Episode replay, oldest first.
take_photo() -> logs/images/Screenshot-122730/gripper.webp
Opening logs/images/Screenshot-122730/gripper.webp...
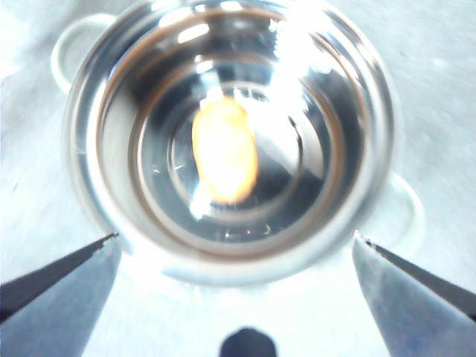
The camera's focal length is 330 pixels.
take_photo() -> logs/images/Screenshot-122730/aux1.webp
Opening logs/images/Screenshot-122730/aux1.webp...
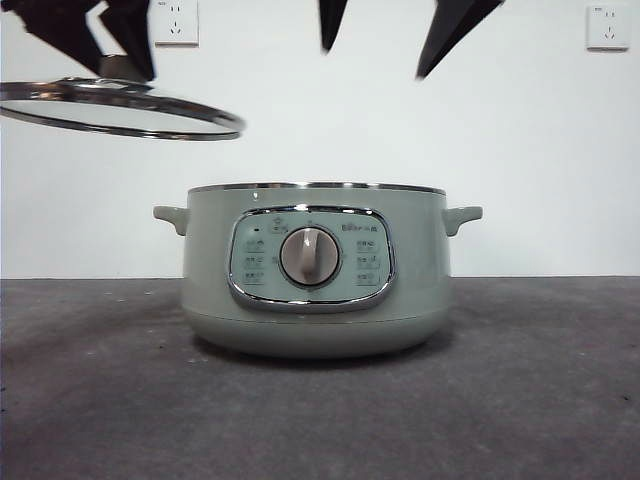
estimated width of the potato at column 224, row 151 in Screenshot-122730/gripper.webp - 5.1 cm
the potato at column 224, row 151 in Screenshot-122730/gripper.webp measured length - 8.6 cm
